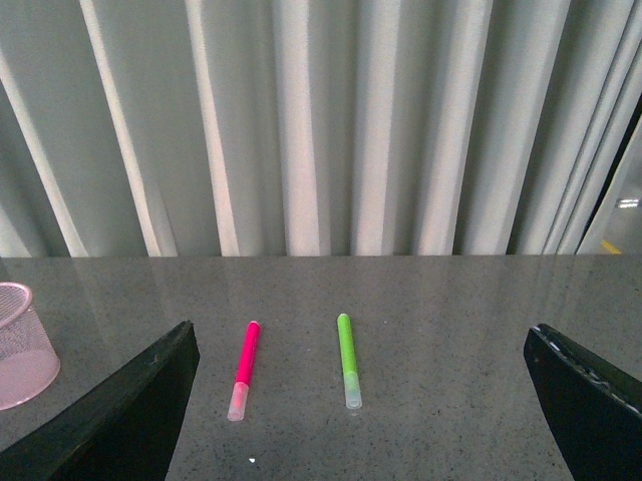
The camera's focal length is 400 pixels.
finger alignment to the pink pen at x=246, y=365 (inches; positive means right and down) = (-4, 10)
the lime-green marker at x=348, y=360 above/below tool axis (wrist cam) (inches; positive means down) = 10
